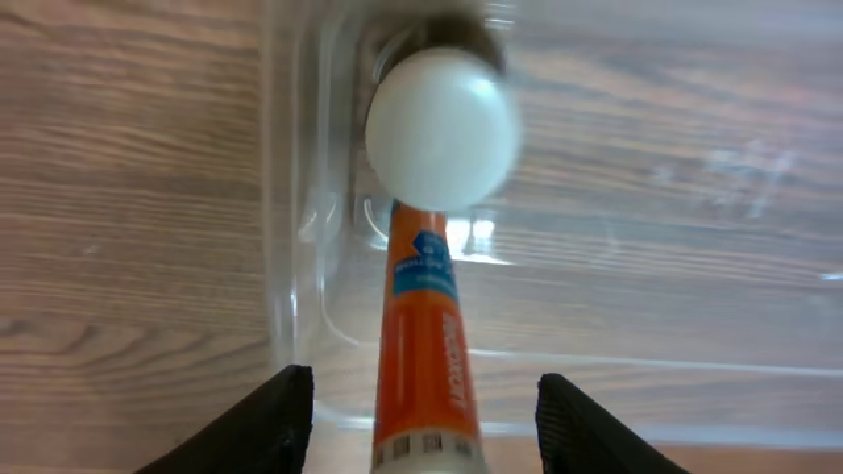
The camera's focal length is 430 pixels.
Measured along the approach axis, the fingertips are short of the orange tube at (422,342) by 1 inch.
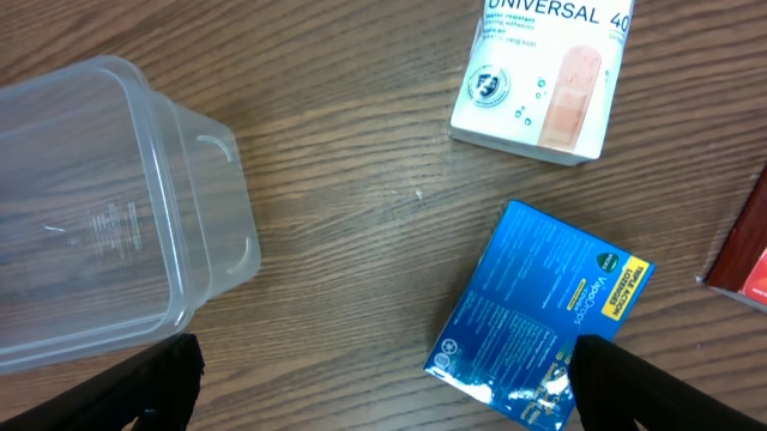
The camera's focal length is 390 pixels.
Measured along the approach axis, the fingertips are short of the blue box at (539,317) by 4 inches.
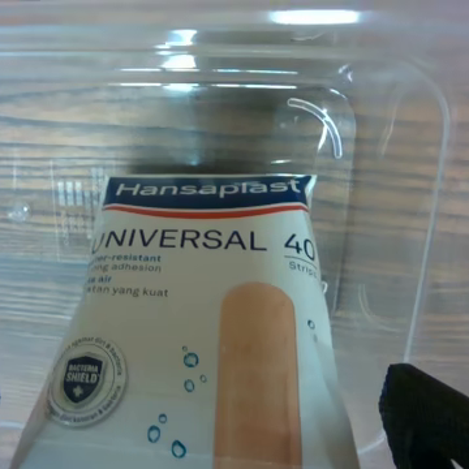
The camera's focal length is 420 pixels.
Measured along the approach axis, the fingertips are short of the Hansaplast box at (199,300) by 1 inch.
